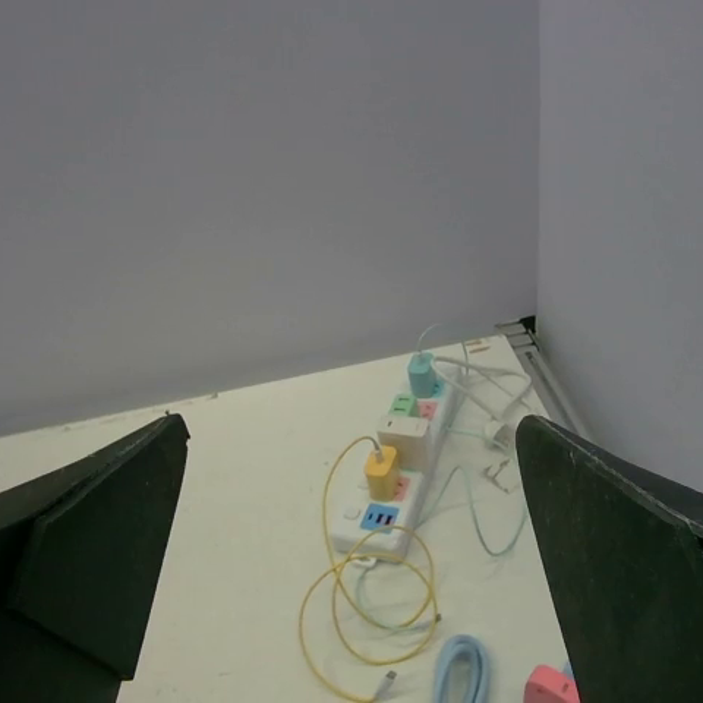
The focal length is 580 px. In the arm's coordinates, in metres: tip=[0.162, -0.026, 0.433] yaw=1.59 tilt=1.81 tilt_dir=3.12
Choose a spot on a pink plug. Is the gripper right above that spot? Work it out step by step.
Pink plug: pixel (554, 681)
Going straight down, the gripper lands: below the picture
Gap right in the picture ~ 0.080 m
Gap up in the picture ~ 0.083 m
Picture right, in the arm's axes = (cos(yaw), sin(yaw)) = (cos(1.59), sin(1.59)) = (-0.019, 1.000)
Picture up, in the arm's axes = (-sin(yaw), cos(yaw)) = (-1.000, -0.019)
Move = gap right * picture right + gap up * picture up = 0.080 * (-0.019, 1.000) + 0.083 * (-1.000, -0.019) = (-0.085, 0.078) m
Target = tip + move = (0.162, -0.026) + (-0.085, 0.078) = (0.077, 0.052) m
Distance to move = sqrt((-0.085)**2 + 0.078**2) = 0.115 m
Lined up (within 0.02 m)? 0.115 >= 0.02, so no
